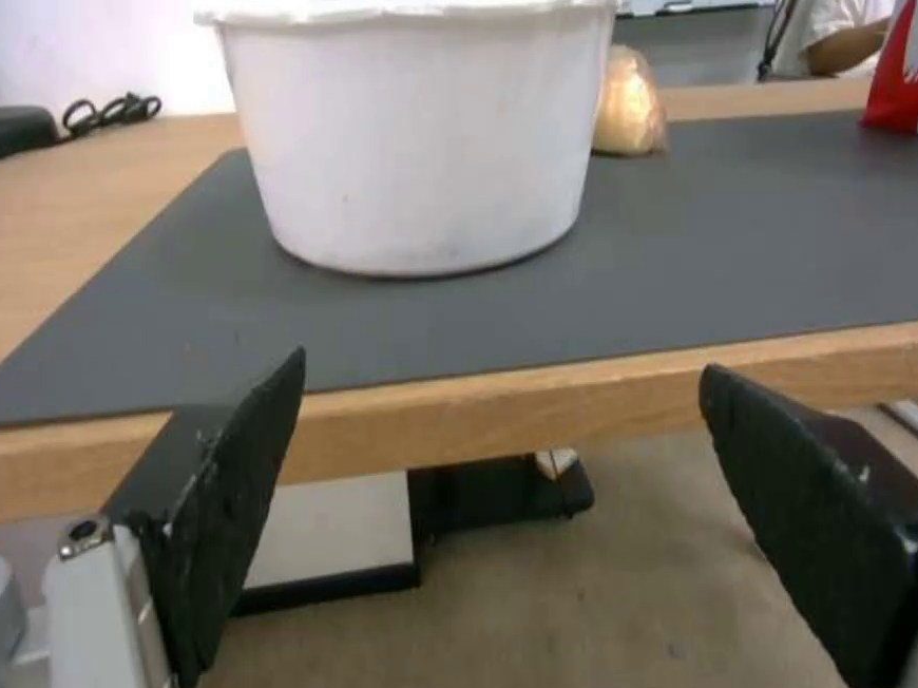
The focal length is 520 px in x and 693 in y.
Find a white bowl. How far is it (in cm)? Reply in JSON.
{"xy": [414, 127], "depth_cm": 22.2}
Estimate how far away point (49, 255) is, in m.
0.31
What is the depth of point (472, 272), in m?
0.27
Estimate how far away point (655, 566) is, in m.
1.15
